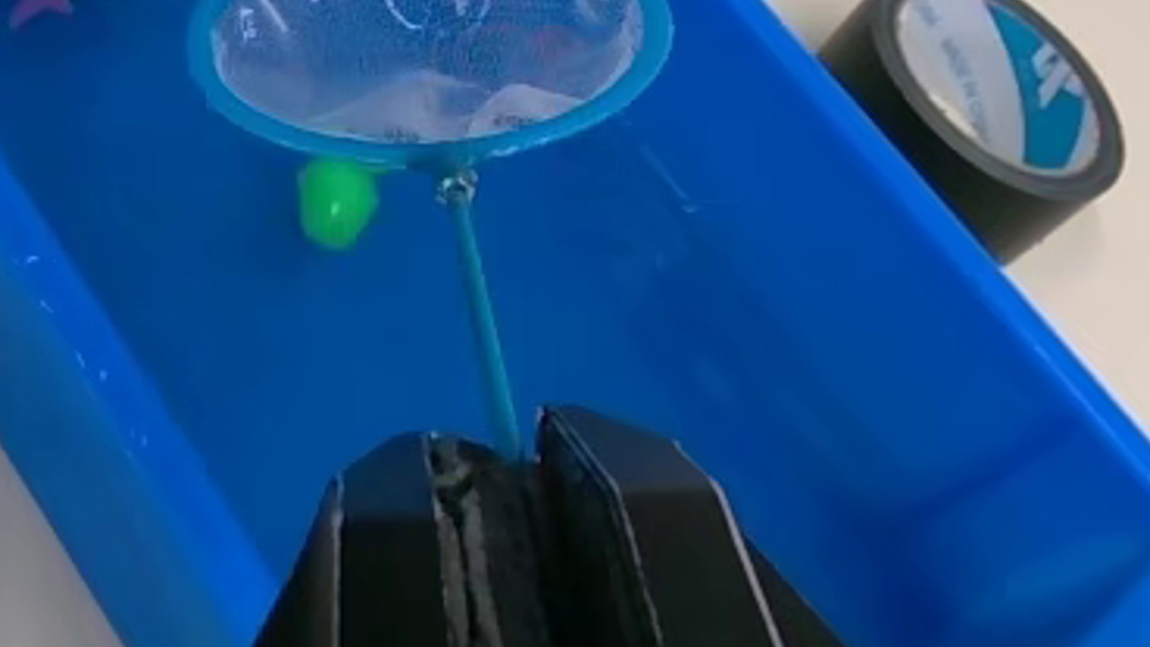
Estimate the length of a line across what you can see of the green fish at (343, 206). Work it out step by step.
True size ≈ 1.7 cm
Opposite edges: (298, 206), (376, 206)
Size in pixels = 376 − 298 = 78 px
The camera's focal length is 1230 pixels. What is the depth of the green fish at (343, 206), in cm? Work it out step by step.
Depth = focal length × true size / size in pixels = 1230 × 1.7 / 78 = 26.8 cm
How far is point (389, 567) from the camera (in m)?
0.067
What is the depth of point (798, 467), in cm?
28.4
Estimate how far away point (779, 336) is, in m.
0.288
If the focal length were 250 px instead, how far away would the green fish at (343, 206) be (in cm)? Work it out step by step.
Depth = focal length × true size / size in pixels = 250 × 1.7 / 78 = 5.4 cm
